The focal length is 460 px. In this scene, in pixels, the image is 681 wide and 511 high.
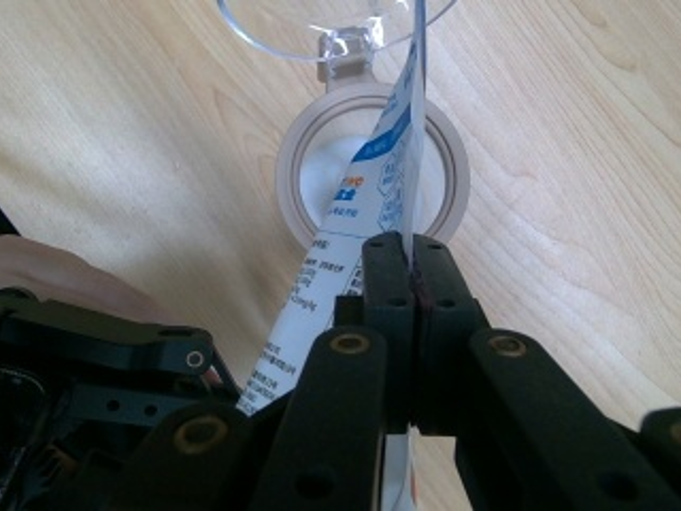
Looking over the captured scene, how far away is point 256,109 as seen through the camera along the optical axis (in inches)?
10.89

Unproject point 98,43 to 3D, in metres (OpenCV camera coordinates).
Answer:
(-0.140, -0.123, 0.274)

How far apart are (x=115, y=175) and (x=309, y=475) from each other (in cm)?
26.7

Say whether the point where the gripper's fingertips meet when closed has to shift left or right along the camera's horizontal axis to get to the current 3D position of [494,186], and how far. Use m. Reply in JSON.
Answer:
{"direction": "right", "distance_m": 0.081}

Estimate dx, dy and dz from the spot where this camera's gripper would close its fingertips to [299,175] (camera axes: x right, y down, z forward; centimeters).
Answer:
(-3.1, -3.9, 7.6)

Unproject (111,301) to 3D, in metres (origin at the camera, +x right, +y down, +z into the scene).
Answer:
(-0.083, 0.017, 0.172)

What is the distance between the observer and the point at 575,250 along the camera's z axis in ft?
0.928

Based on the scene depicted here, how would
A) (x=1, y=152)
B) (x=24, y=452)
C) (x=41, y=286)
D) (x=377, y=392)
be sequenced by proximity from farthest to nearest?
(x=1, y=152)
(x=41, y=286)
(x=24, y=452)
(x=377, y=392)

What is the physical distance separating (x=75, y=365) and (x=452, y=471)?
0.229 m

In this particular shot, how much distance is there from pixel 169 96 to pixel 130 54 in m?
0.033

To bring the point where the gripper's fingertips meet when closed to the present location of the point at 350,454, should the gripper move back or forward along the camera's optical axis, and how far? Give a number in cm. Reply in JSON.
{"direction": "back", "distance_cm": 6.0}

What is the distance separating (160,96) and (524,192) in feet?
0.741

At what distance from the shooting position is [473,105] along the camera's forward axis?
280 mm

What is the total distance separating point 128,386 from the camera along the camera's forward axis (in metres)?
0.136

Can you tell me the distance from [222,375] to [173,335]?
0.021m

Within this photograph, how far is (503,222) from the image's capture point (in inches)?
11.07

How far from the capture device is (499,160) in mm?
281

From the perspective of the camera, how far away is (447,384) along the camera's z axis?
83 millimetres

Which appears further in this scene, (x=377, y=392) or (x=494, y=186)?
(x=494, y=186)

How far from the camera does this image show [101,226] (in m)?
0.275

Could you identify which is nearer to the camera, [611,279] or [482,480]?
[482,480]

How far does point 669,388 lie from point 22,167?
0.417 meters

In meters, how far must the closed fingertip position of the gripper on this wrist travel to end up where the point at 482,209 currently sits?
0.187

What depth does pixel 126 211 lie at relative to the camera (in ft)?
0.902

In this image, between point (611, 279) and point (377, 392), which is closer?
point (377, 392)

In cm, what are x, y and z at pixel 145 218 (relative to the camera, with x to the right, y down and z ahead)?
(-11.3, -2.2, 27.5)

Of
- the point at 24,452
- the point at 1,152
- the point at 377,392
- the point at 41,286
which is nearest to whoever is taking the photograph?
the point at 377,392
